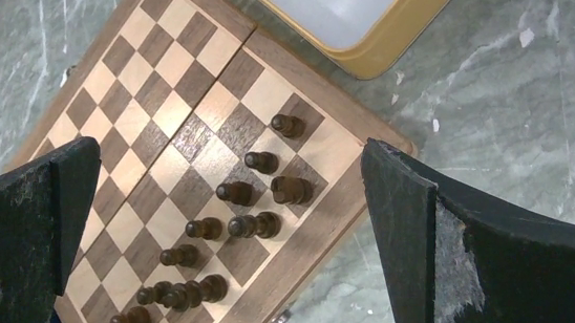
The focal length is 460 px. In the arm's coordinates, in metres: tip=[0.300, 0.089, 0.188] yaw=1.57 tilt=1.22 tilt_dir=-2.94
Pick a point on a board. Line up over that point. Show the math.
Board: pixel (178, 86)
Going straight down, the gripper lands at: (373, 192)
Gap right in the picture ≈ -0.143 m
Gap up in the picture ≈ 0.087 m
Picture right, in the arm's axes = (cos(yaw), sin(yaw)) = (cos(1.57), sin(1.57)) = (0.001, 1.000)
Picture up, in the arm's axes = (-sin(yaw), cos(yaw)) = (-1.000, 0.001)
Move = gap right · picture right + gap up · picture up = -0.143 · (0.001, 1.000) + 0.087 · (-1.000, 0.001) = (-0.087, -0.143) m
Goal = tip + move = (0.300, 0.089) + (-0.087, -0.143) = (0.213, -0.054) m
Length of the move = √((-0.087)² + (-0.143)²) = 0.167 m
Already lined up (within 0.02 m)? 0.167 ≥ 0.02, so no
